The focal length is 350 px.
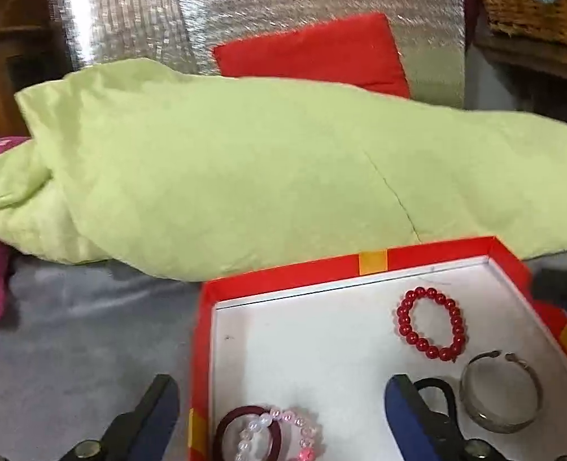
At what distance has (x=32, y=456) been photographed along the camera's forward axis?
0.171m

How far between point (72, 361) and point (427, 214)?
0.344 m

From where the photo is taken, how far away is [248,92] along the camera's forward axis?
0.963 ft

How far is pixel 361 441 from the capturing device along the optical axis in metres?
0.170

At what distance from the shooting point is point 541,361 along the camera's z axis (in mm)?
186

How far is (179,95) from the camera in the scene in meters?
0.294

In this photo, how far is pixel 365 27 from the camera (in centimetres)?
69.4

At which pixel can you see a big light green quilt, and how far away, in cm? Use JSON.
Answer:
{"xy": [280, 185], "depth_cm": 26.4}

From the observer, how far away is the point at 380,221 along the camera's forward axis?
0.909ft

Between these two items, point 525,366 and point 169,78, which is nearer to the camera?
point 525,366

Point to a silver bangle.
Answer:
[501,398]

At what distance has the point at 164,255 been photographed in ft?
0.887

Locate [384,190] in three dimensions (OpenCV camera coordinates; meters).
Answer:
(0.082, -0.034, 0.273)

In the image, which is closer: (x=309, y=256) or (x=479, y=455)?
(x=479, y=455)

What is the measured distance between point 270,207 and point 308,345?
0.108m

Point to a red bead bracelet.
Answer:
(430, 322)

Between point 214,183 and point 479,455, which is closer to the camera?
point 479,455

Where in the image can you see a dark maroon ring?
[230,452]

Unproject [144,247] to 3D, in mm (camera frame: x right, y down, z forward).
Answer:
(-112, 11, 264)

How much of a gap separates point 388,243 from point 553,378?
6.86 inches

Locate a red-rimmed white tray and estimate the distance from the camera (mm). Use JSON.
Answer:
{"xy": [203, 364], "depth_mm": 214}

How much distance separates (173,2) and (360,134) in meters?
0.682
